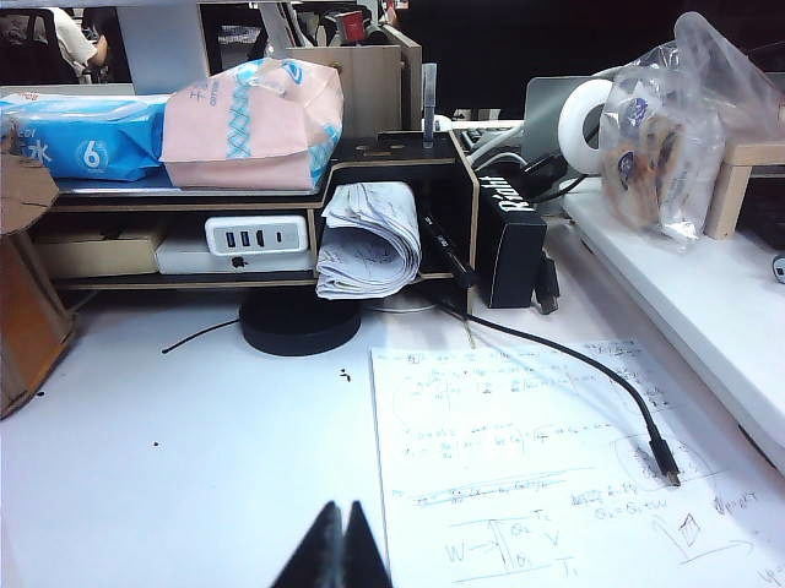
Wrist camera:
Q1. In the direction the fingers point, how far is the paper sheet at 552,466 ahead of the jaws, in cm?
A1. 16.6cm

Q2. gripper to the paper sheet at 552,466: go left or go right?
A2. Right

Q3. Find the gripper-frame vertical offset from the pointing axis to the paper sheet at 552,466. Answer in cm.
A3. Down: 17.6cm

